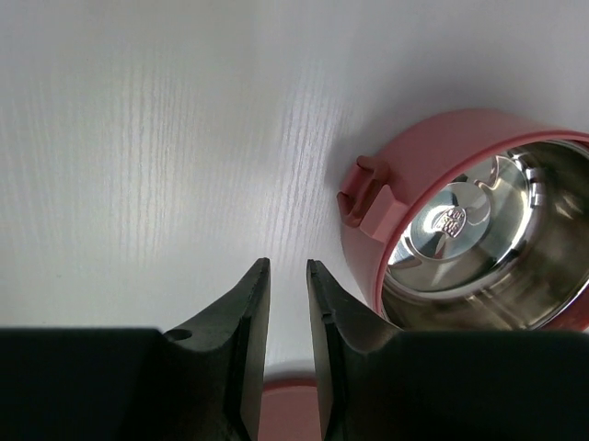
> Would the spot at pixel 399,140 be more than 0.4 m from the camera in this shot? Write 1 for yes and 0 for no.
0
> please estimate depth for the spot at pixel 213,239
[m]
0.220
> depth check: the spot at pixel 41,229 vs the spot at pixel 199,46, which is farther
spot at pixel 41,229
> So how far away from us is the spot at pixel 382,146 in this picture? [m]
0.209
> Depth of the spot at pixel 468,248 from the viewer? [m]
0.236
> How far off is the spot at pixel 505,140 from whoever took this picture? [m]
0.151
